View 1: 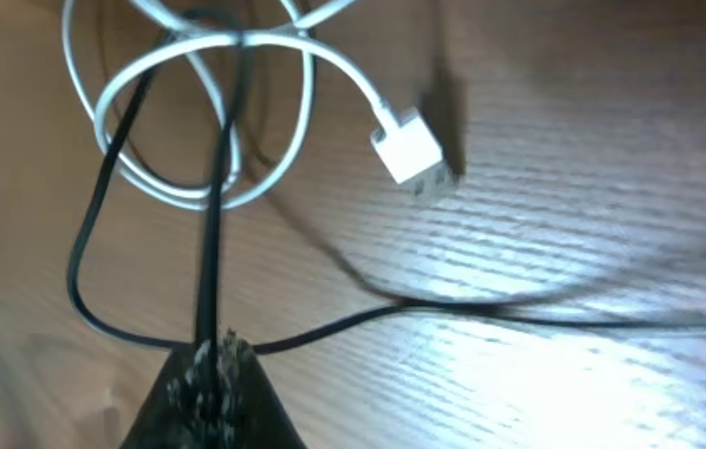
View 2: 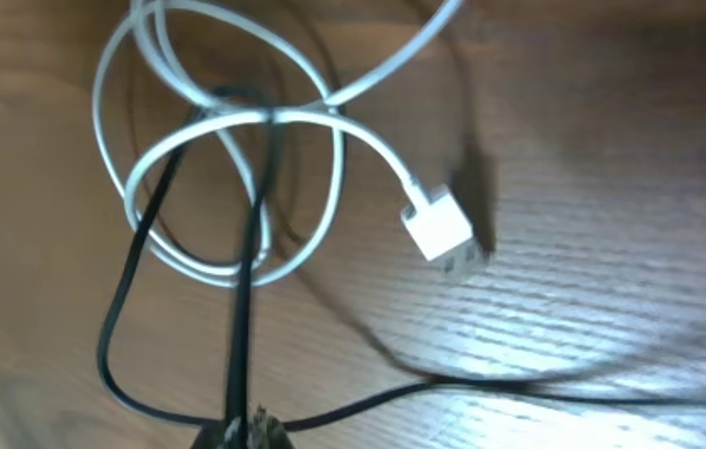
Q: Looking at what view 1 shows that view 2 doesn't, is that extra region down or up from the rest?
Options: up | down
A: down
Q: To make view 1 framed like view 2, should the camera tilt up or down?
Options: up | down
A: up
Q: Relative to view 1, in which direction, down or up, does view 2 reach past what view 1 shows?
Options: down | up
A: up
